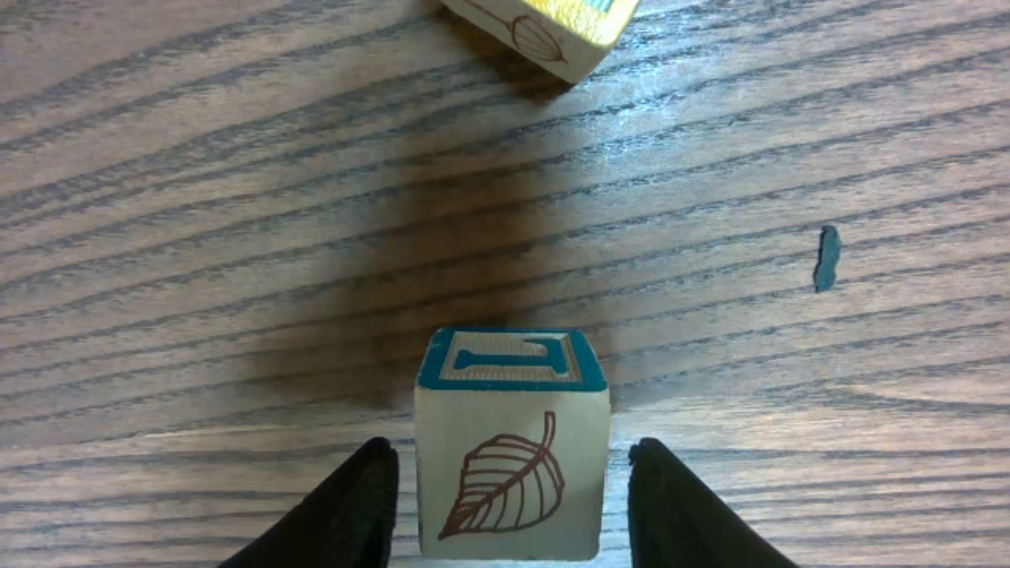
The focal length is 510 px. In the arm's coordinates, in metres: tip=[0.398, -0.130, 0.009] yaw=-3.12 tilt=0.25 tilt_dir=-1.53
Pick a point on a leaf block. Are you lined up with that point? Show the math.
Leaf block: pixel (515, 414)
Going straight down, the gripper lands at: (502, 466)
Gap right in the image ~ 0.002 m
Gap up in the image ~ 0.019 m
Image right, in the arm's axes = (cos(yaw), sin(yaw)) = (cos(-3.12), sin(-3.12)) = (-1.000, -0.022)
Image up, in the arm's axes = (-sin(yaw), cos(yaw)) = (0.022, -1.000)
Move = gap right * image right + gap up * image up = 0.002 * (-1.000, -0.022) + 0.019 * (0.022, -1.000) = (-0.002, -0.019) m
Goal = tip + move = (0.398, -0.130) + (-0.002, -0.019) = (0.396, -0.149) m
Length of the move = sqrt((-0.002)**2 + (-0.019)**2) = 0.019 m
Lined up (within 0.02 m)? 0.019 < 0.02, so yes
